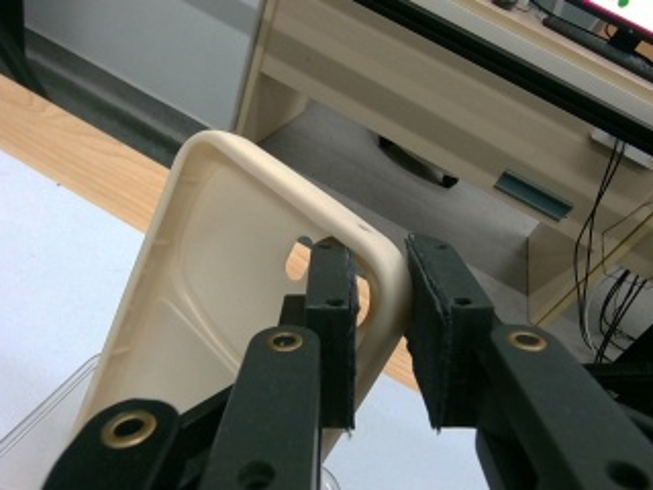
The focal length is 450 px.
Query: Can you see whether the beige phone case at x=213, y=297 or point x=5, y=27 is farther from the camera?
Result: point x=5, y=27
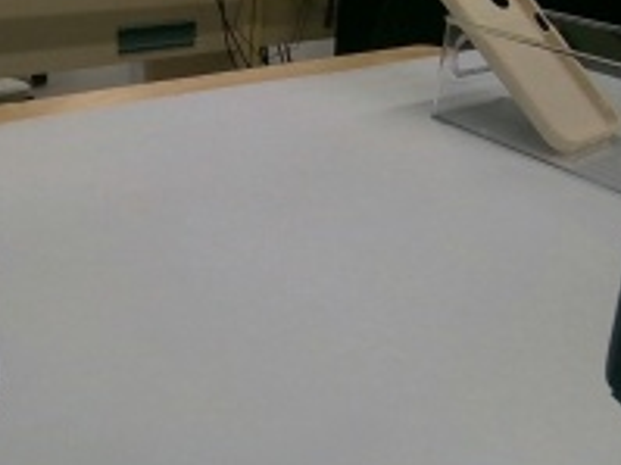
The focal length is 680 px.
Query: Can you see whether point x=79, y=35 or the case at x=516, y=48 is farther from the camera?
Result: point x=79, y=35
